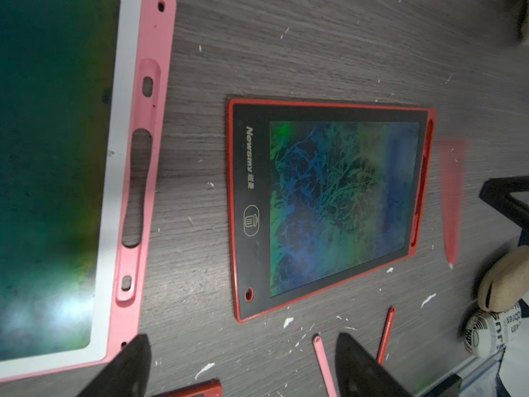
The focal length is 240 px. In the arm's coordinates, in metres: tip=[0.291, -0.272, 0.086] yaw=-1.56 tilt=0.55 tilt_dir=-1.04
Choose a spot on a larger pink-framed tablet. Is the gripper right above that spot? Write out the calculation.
Larger pink-framed tablet: at (14, 114)
Going straight down, the gripper lands at: (183, 277)
Error right in the picture ≈ -0.070 m
Error up in the picture ≈ 0.087 m
Picture right, in the arm's axes = (cos(yaw), sin(yaw)) = (cos(-1.56), sin(-1.56)) = (0.011, -1.000)
Picture up, in the arm's axes = (-sin(yaw), cos(yaw)) = (1.000, 0.011)
Move = error right · picture right + error up · picture up = -0.070 · (0.011, -1.000) + 0.087 · (1.000, 0.011) = (0.086, 0.071) m
Target = tip + move = (0.291, -0.272) + (0.086, 0.071) = (0.377, -0.201) m
Length of the move = √(0.086² + 0.071²) = 0.112 m
Lined up (within 0.02 m)? 0.112 ≥ 0.02, so no
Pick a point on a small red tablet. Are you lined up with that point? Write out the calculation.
Small red tablet: at (329, 164)
Going straight down, the gripper lands at: (183, 277)
Error right in the picture ≈ 0.116 m
Error up in the picture ≈ 0.065 m
Picture right, in the arm's axes = (cos(yaw), sin(yaw)) = (cos(-1.56), sin(-1.56)) = (0.011, -1.000)
Picture up, in the arm's axes = (-sin(yaw), cos(yaw)) = (1.000, 0.011)
Move = error right · picture right + error up · picture up = 0.116 · (0.011, -1.000) + 0.065 · (1.000, 0.011) = (0.066, -0.115) m
Target = tip + move = (0.291, -0.272) + (0.066, -0.115) = (0.357, -0.387) m
Length of the move = √(0.066² + (-0.115)²) = 0.133 m
Lined up (within 0.02 m)? 0.133 ≥ 0.02, so no
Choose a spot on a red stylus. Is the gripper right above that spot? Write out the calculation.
Red stylus: at (390, 316)
Going straight down, the gripper lands at: (183, 277)
Error right in the picture ≈ 0.233 m
Error up in the picture ≈ -0.097 m
Picture right, in the arm's axes = (cos(yaw), sin(yaw)) = (cos(-1.56), sin(-1.56)) = (0.011, -1.000)
Picture up, in the arm's axes = (-sin(yaw), cos(yaw)) = (1.000, 0.011)
Move = error right · picture right + error up · picture up = 0.233 · (0.011, -1.000) + (-0.097) · (1.000, 0.011) = (-0.094, -0.234) m
Target = tip + move = (0.291, -0.272) + (-0.094, -0.234) = (0.197, -0.506) m
Length of the move = √((-0.094)² + (-0.234)²) = 0.252 m
Lined up (within 0.02 m)? 0.252 ≥ 0.02, so no
